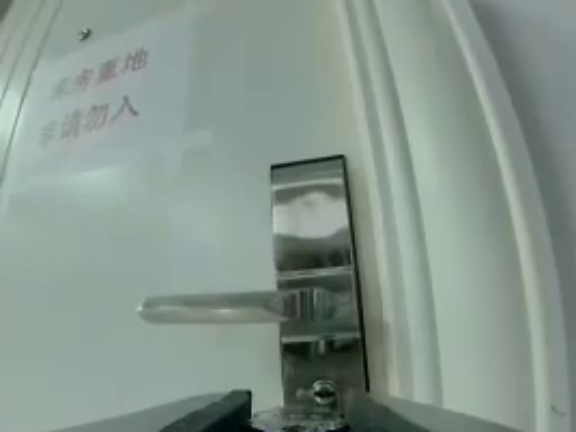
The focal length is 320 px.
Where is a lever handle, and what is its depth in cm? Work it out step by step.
Pixel: (306, 304)
Edge pixels: (140, 315), (333, 302)
Span in the image = sqrt((333 - 140)^2 + (315 - 302)^2) = 193 px
Physical span ≈ 14.4 cm
Distance from the camera = focal length * physical span / span in the image = 320 * 14.4 / 193 = 23.9 cm
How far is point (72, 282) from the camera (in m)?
0.321
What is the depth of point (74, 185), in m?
0.353
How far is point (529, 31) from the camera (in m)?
0.236
